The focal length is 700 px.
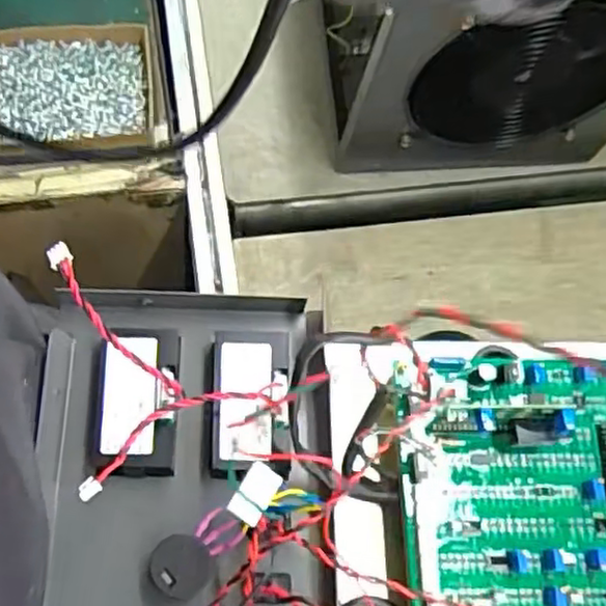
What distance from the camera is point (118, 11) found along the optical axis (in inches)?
31.17

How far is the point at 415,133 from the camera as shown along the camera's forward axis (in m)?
0.72

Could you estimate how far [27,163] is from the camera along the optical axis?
0.71 m

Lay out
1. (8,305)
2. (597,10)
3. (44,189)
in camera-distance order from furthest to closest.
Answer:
(44,189) > (597,10) > (8,305)

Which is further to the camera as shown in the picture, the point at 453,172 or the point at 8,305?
the point at 453,172

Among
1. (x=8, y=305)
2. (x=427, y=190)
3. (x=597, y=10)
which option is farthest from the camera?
(x=427, y=190)

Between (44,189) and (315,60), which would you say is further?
(315,60)

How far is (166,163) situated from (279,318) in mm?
399

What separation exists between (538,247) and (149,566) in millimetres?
588

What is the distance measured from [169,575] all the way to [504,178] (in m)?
0.64

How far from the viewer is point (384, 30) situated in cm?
52.2

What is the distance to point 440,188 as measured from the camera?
80.5 cm

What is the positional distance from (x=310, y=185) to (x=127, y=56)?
24.3 centimetres

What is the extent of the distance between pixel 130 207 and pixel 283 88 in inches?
9.15

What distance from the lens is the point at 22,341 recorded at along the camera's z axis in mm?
350

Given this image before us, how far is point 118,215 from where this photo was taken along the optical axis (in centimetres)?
76.0

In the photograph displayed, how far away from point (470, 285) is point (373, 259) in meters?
0.11

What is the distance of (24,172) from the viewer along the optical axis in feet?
2.33

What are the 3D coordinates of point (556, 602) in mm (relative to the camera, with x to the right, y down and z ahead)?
(116, 139, 341)

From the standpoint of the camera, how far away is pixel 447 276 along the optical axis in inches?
30.11

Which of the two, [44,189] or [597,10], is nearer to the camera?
[597,10]

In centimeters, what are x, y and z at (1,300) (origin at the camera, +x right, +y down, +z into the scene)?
(-15.6, -0.2, 34.8)

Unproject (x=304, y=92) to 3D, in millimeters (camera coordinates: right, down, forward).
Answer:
(-1, -247, 840)
